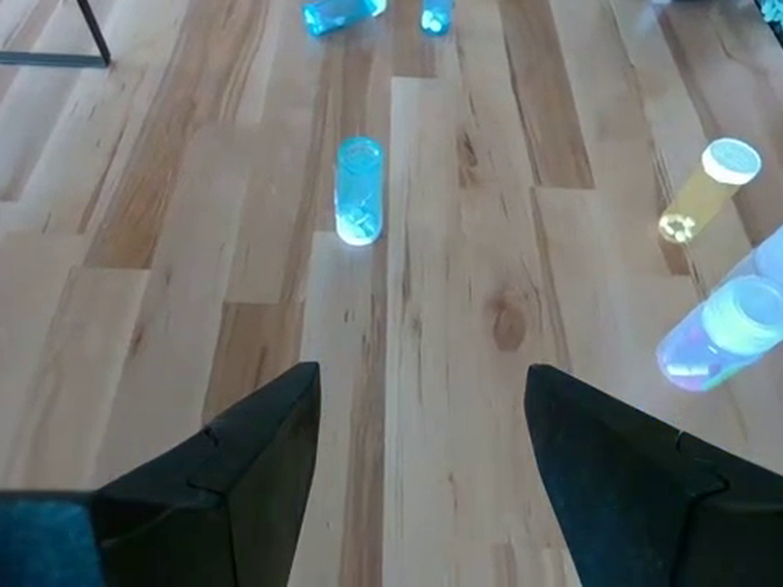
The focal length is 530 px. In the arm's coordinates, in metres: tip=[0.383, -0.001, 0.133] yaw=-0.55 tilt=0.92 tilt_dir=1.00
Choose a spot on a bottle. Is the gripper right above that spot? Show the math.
Bottle: pixel (738, 325)
Spot straight below the gripper: (401, 518)
Error right in the image ≈ 0.141 m
Error up in the image ≈ 0.068 m
Image right, in the arm's axes = (cos(yaw), sin(yaw)) = (cos(-0.55), sin(-0.55)) = (0.853, -0.523)
Image up, in the arm's axes = (-sin(yaw), cos(yaw)) = (0.523, 0.853)
Move = error right × image right + error up × image up = 0.141 × (0.853, -0.523) + 0.068 × (0.523, 0.853) = (0.156, -0.016) m
Target = tip + move = (0.383, -0.001) + (0.156, -0.016) = (0.539, -0.017) m
Length of the move = √(0.156² + (-0.016)²) = 0.157 m
Lined up (within 0.02 m)? 0.157 ≥ 0.02, so no
